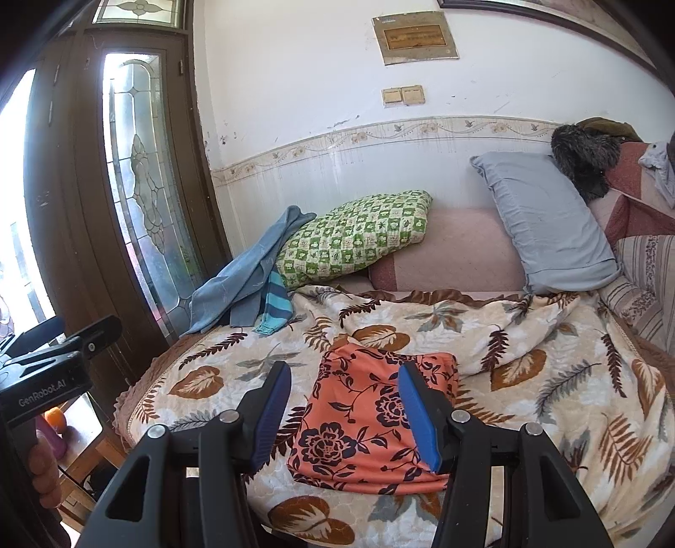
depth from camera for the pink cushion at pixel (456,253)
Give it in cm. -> 77.5 cm
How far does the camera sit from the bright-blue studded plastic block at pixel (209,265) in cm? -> Not in view
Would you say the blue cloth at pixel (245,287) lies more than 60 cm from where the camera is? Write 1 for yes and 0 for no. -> 1
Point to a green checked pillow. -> (355,236)
